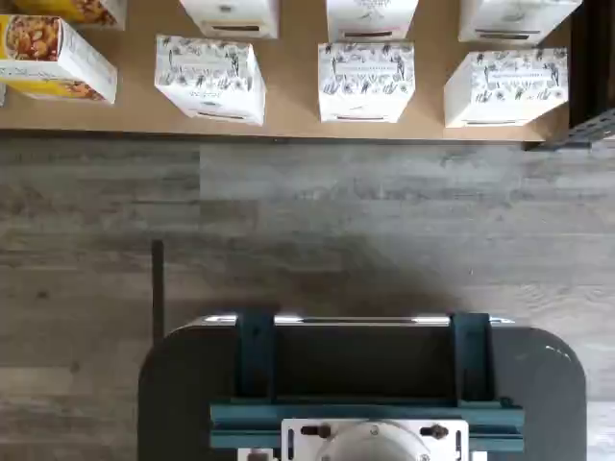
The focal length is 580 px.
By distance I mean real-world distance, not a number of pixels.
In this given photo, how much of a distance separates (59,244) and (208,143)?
0.310 meters

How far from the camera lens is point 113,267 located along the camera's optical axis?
3.295 feet

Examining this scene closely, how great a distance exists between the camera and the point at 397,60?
0.738 m

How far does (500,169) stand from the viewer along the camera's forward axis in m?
0.988

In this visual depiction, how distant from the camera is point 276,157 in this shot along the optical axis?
0.999 m

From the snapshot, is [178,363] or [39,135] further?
[39,135]

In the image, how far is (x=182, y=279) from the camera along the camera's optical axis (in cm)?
100.2

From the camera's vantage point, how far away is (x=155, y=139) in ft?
3.299

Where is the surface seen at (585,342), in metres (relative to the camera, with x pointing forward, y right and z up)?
(0.977, 0.452, -0.170)

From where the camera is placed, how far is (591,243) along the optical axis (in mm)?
980

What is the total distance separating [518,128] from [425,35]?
20.8 centimetres

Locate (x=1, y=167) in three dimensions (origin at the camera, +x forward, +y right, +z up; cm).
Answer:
(101.0, -54.4, 12.7)

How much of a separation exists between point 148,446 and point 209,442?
0.070 m

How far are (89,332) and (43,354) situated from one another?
0.088 metres

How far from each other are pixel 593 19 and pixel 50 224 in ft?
3.061

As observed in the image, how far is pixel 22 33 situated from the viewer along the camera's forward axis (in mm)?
731

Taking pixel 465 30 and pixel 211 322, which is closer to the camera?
pixel 211 322

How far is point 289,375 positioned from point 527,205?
1.841ft

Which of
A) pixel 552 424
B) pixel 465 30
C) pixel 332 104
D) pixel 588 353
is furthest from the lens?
pixel 588 353

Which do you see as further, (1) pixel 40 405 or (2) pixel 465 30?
(1) pixel 40 405

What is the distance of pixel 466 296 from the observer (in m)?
0.985

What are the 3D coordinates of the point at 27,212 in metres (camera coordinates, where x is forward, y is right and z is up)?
(1.009, -0.498, 0.049)

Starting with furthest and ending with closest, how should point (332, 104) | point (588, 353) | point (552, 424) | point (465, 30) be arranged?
1. point (588, 353)
2. point (465, 30)
3. point (332, 104)
4. point (552, 424)
